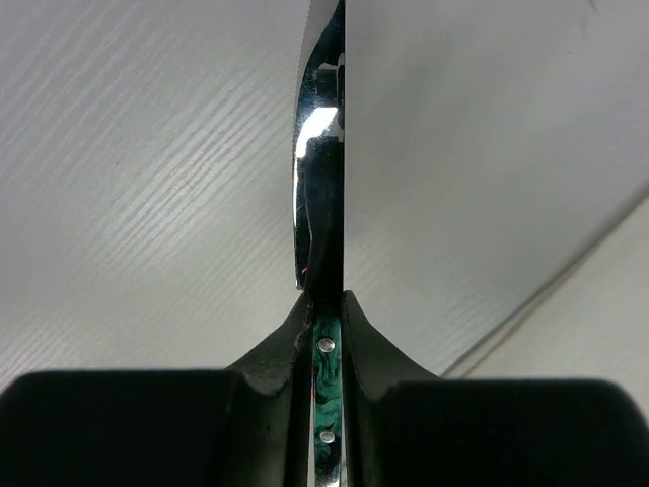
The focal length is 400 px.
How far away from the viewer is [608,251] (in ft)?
0.647

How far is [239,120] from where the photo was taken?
0.553 feet

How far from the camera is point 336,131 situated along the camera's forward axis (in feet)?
0.401

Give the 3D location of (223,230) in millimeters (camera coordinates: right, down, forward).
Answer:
(-49, -7, 184)

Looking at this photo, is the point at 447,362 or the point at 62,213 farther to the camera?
the point at 447,362

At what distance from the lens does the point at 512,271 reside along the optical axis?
198 mm

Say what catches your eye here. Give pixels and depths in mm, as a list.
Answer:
- shiny metal blade (318, 203): 130 mm

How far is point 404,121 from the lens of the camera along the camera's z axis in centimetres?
17.2

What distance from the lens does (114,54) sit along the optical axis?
6.22 inches

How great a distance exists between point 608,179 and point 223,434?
0.210m

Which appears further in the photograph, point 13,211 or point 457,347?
point 457,347

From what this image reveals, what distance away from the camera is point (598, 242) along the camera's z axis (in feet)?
0.642

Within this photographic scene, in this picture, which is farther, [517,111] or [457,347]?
[457,347]

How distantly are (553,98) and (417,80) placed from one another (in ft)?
0.201

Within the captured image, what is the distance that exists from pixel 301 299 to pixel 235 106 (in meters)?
0.089

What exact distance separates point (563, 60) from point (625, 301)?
0.423ft

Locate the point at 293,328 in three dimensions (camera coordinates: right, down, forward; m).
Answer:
(-0.010, 0.022, 0.104)

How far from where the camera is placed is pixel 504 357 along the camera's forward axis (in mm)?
215
